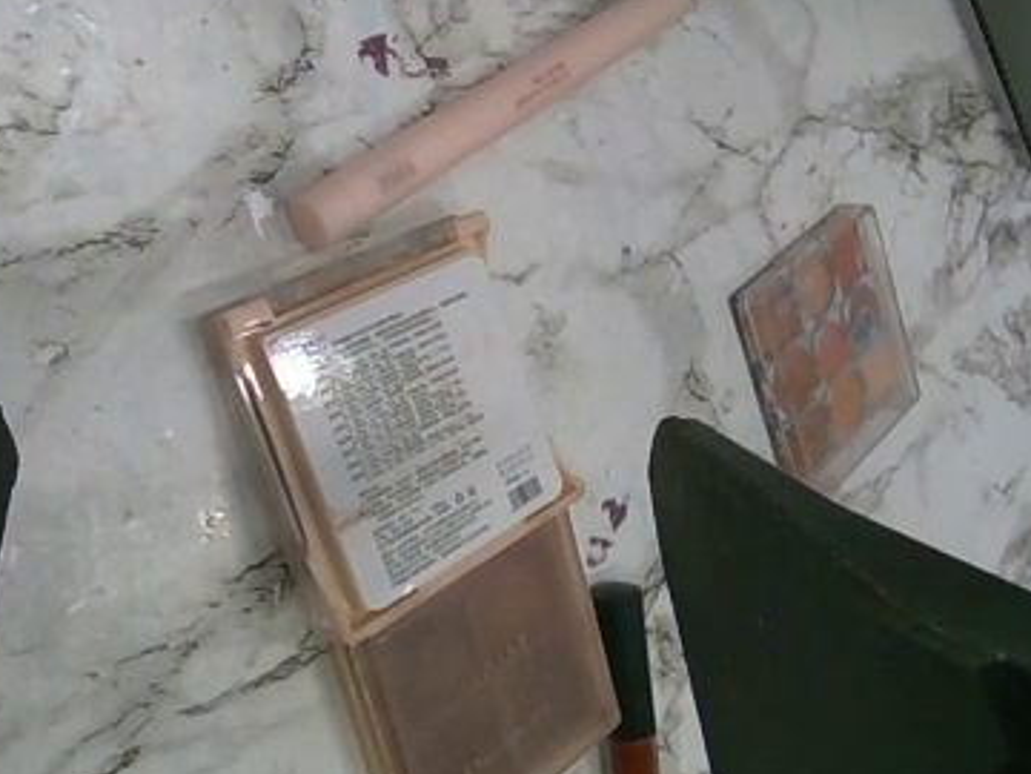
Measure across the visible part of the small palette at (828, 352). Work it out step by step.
Real span: about 7.4 cm
Opposite edges: (797, 242), (859, 463)
Span in the image = sqrt((859 - 797)^2 + (463 - 242)^2) = 230 px
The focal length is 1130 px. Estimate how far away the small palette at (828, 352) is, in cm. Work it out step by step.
Depth = focal length * real span / span in the image = 1130 * 7.4 / 230 = 36.4 cm
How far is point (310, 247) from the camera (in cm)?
23.3
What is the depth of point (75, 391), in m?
0.208
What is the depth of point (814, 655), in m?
0.094
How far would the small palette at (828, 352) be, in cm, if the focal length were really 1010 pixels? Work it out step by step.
Depth = focal length * real span / span in the image = 1010 * 7.4 / 230 = 32.5 cm
